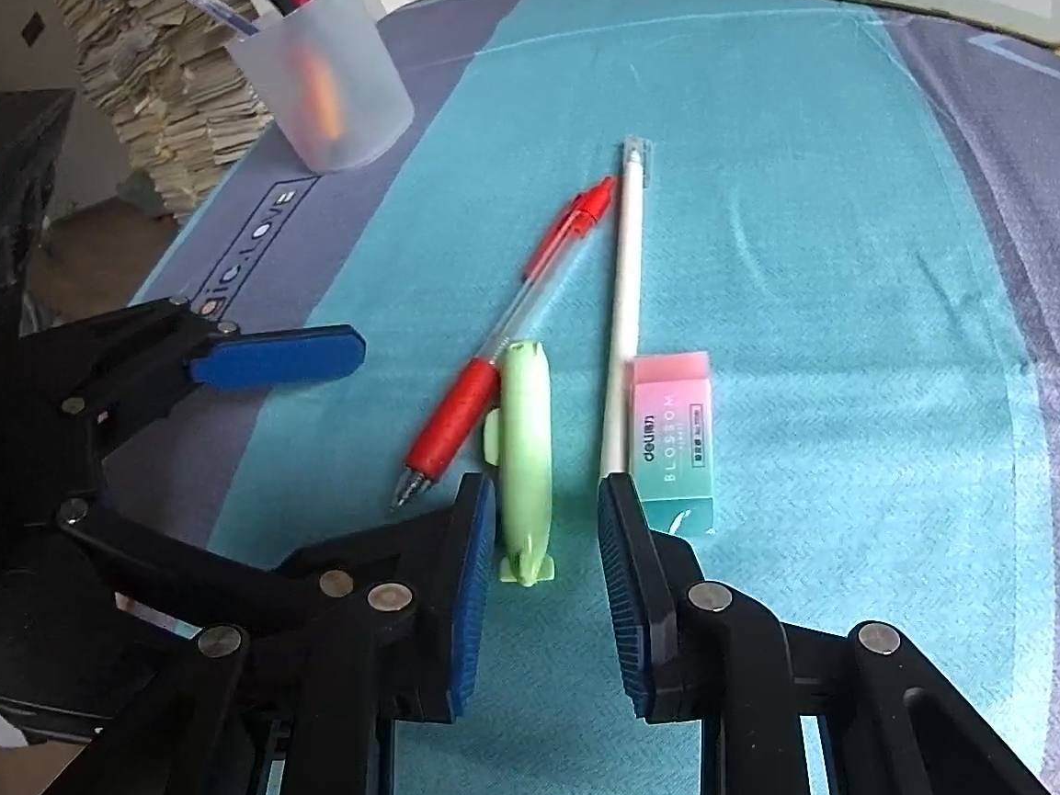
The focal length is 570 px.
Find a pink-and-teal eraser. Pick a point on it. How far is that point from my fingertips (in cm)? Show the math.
Where the fingertips would meet: pixel (546, 499), depth ~ 12.9 cm
Pink-and-teal eraser: pixel (671, 442), depth ~ 12.8 cm
Forward = object depth - fingertip depth = 12.8 - 12.9 = -0.1 cm
Right of the fingertips ~ 2.9 cm
Down from the fingertips ~ -1.3 cm
Distance = sqrt(forward**2 + right**2 + down**2) = sqrt((-0.1)**2 + 2.9**2 + (-1.3)**2) = 3.2 cm
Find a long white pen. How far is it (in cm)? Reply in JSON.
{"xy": [625, 313], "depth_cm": 16.3}
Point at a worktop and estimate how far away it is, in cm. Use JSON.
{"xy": [869, 231], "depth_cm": 16.0}
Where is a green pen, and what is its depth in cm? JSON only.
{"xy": [526, 451], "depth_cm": 14.0}
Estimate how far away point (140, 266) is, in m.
1.56
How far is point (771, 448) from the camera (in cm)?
13.0
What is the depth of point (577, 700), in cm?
10.8
